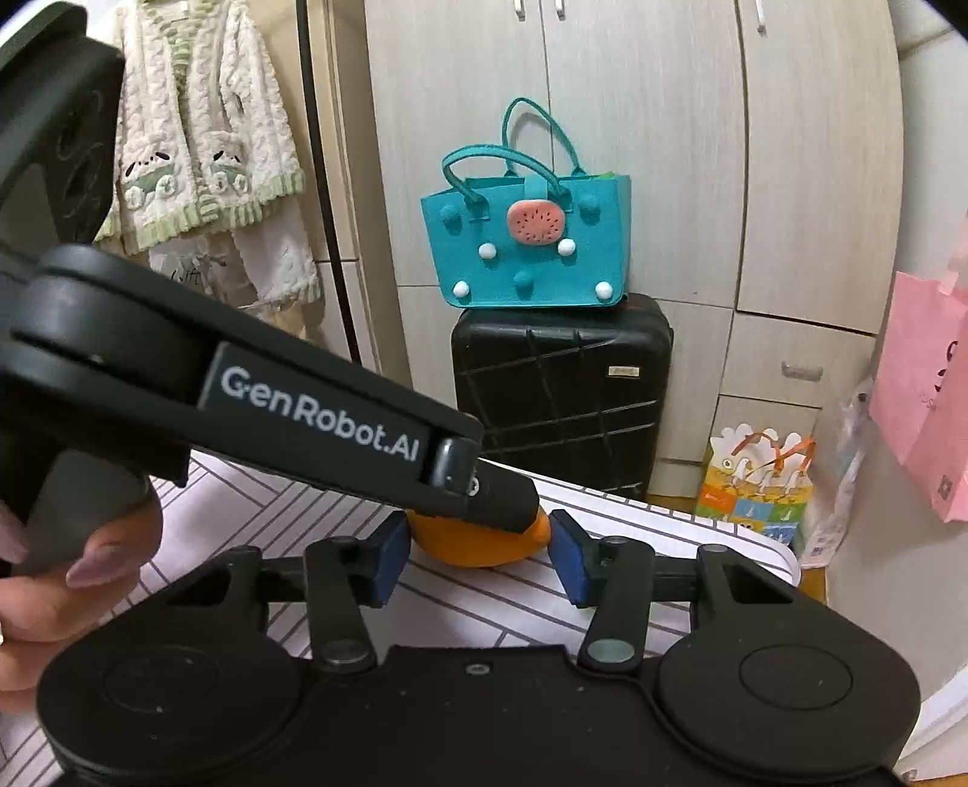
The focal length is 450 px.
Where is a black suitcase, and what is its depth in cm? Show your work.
Position in the image: (562, 387)
Edge pixels: (453, 365), (663, 401)
Apparent size = sqrt((663 - 453)**2 + (401 - 365)**2) = 213 px
Physical size ~ 34.5 cm
Distance = focal length * physical size / apparent size = 450 * 34.5 / 213 = 72.9 cm
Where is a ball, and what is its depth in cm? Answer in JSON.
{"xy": [477, 548], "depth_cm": 14.5}
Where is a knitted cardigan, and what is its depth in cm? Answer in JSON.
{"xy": [205, 133], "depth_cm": 69.8}
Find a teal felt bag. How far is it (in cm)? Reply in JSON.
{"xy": [533, 241], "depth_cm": 61.4}
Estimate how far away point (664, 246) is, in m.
0.73
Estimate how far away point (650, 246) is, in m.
0.74
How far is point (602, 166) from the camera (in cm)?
68.4
